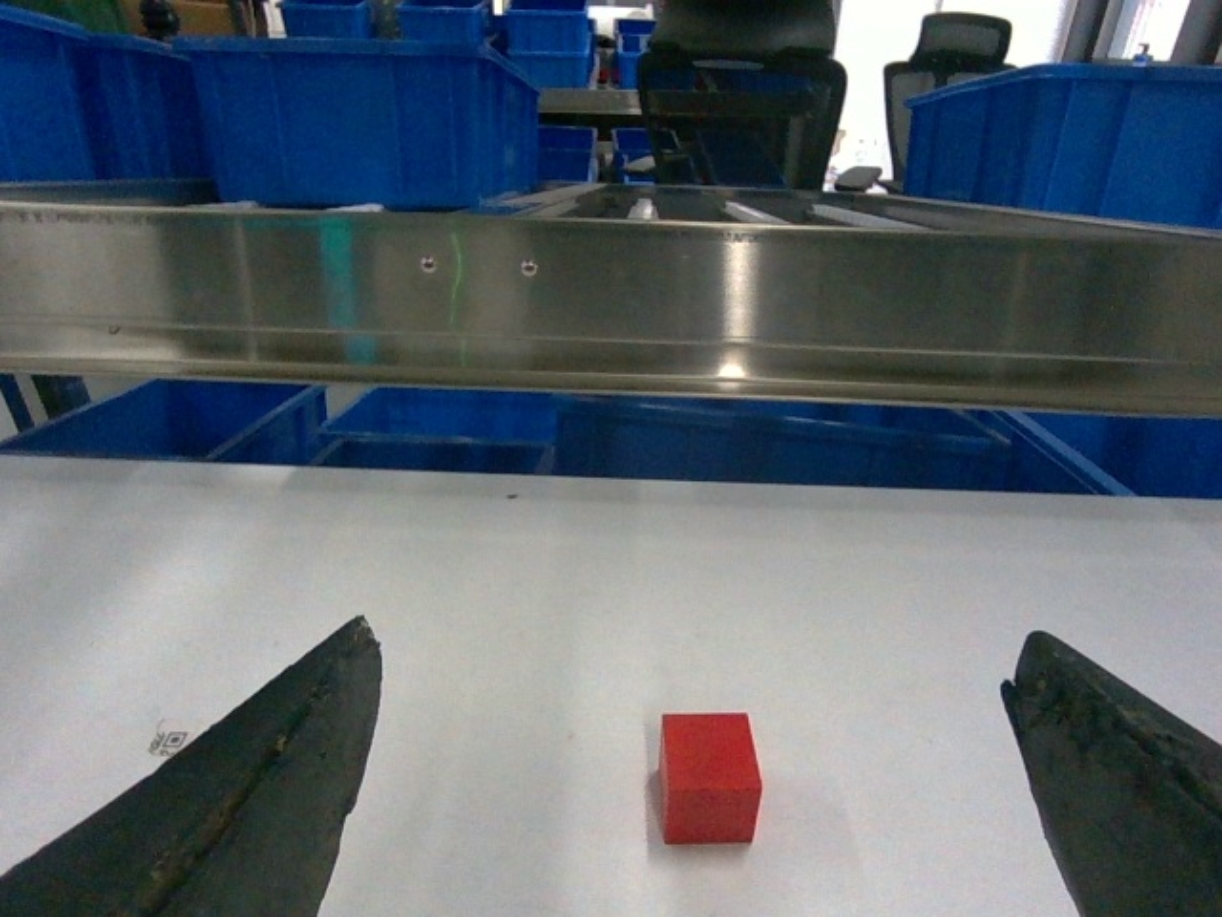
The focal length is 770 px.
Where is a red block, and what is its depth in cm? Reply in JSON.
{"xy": [711, 768], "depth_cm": 28.3}
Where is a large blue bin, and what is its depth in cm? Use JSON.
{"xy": [405, 125], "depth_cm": 84.3}
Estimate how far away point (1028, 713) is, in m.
0.095
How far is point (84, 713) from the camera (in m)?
0.345
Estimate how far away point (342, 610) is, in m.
0.408
